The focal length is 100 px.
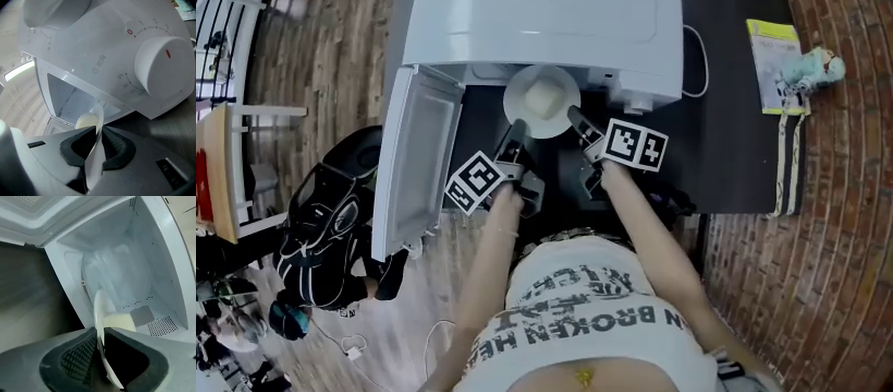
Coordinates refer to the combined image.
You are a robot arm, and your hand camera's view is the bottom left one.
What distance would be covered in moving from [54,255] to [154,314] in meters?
0.32

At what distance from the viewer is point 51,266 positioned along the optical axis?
0.711ft

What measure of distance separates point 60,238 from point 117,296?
1.156 ft

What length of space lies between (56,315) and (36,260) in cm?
11.6

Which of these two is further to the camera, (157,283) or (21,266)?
(157,283)

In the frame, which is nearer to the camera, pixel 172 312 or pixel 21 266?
pixel 21 266

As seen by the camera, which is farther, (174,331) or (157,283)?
(157,283)

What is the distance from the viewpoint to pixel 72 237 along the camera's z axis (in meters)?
0.19

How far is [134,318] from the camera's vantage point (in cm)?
32.8

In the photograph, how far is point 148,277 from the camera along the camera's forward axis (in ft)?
1.30

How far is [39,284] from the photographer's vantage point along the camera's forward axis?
17.2cm

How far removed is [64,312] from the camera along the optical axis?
0.21 metres

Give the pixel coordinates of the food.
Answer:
[118,323]

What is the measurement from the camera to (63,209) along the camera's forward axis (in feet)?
0.35

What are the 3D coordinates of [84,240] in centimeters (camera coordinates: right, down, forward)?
(-3.9, -14.5, 24.8)

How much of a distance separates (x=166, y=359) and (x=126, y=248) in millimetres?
420

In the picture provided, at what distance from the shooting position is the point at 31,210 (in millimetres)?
93

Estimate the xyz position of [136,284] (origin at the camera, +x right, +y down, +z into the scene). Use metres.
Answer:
(0.173, -0.039, 0.432)
